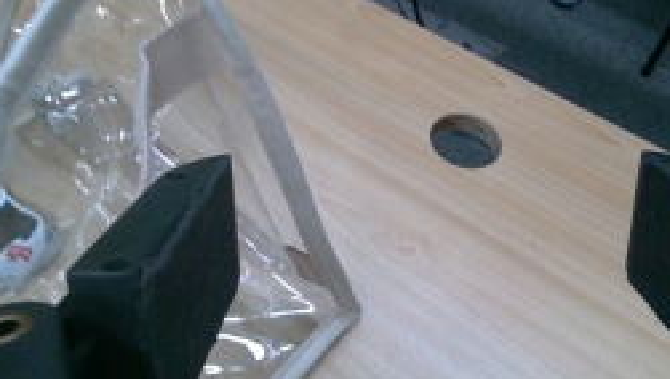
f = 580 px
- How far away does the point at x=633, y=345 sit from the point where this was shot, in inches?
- 12.1 inches
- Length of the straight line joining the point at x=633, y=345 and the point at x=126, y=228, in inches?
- 12.1 inches
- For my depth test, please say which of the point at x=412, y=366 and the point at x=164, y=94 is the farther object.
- the point at x=412, y=366
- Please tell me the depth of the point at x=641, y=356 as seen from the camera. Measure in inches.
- 12.0 inches
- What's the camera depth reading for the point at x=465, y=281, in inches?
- 12.8 inches
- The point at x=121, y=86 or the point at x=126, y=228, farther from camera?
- the point at x=121, y=86
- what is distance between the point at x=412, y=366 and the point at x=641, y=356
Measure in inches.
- 4.9 inches
